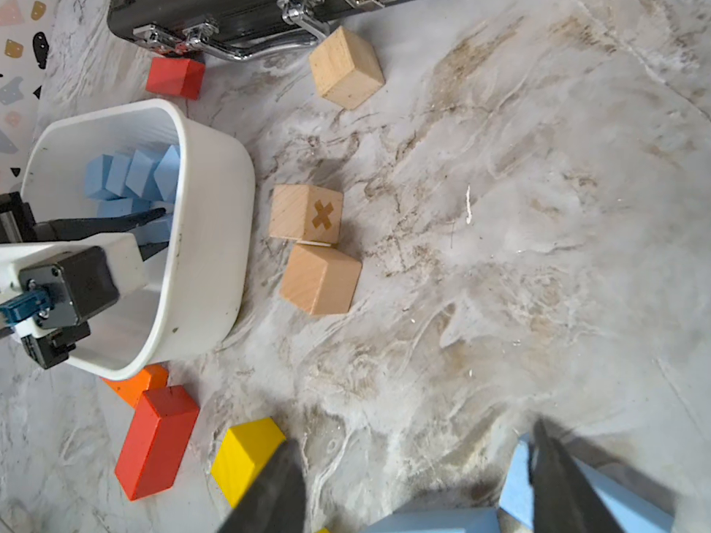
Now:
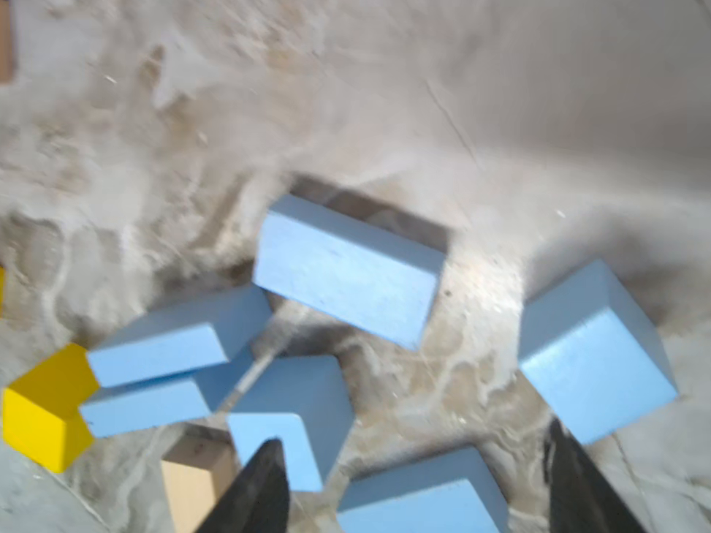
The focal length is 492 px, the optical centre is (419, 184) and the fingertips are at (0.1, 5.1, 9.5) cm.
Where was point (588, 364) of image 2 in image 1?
out of view
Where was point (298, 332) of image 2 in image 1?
out of view
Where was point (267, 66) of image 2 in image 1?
[529, 328]
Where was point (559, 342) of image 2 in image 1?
out of view
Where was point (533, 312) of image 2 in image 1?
out of view
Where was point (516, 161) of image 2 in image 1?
out of view
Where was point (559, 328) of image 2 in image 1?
out of view
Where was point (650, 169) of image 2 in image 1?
out of view
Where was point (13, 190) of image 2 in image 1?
[321, 388]
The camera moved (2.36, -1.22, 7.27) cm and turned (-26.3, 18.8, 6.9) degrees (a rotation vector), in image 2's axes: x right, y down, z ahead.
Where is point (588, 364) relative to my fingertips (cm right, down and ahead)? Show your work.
In image 1: out of view, so can't triangulate
Depth by eye: about 13.0 cm
Right of the camera: about 4.5 cm
Down from the camera: about 4.4 cm
Offset = (right, down, depth) - fingertips = (4.5, 4.4, 13.0) - (0.1, 5.1, 9.5) = (4.4, -0.7, 3.5) cm
Between the fingers? no
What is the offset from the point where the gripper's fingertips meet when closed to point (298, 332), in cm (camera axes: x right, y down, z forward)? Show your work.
In image 1: out of view, so can't triangulate
Depth by eye: about 18.9 cm
Right of the camera: about -4.6 cm
Down from the camera: about 5.3 cm
Offset = (right, down, depth) - fingertips = (-4.6, 5.3, 18.9) - (0.1, 5.1, 9.5) = (-4.7, 0.2, 9.4) cm
Between the fingers? no
